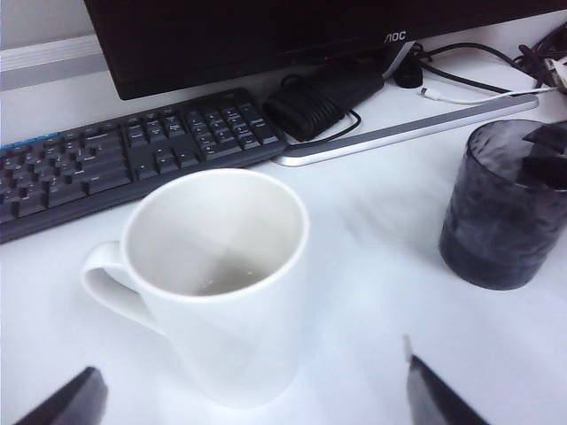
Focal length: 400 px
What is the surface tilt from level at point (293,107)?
16°
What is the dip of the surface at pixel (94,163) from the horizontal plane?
2°
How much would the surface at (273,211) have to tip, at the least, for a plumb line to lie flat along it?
9°
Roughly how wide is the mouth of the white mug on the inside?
7.8 cm
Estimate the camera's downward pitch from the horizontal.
44°
